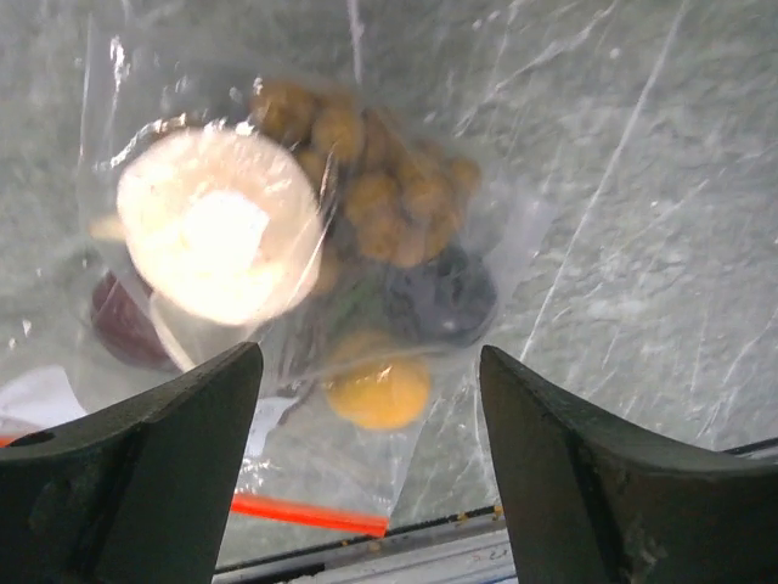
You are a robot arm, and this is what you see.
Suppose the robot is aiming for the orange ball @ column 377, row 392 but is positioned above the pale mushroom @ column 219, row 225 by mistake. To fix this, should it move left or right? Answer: right
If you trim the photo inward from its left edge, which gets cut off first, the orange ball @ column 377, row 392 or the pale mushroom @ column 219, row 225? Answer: the pale mushroom
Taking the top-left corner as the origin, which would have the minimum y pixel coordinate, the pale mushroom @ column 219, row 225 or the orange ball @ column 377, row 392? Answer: the pale mushroom
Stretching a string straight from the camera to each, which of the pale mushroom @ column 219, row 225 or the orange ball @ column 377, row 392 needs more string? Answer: the orange ball
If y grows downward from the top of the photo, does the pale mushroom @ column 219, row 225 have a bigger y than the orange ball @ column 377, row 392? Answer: no
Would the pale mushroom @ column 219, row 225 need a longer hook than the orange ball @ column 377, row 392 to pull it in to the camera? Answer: no
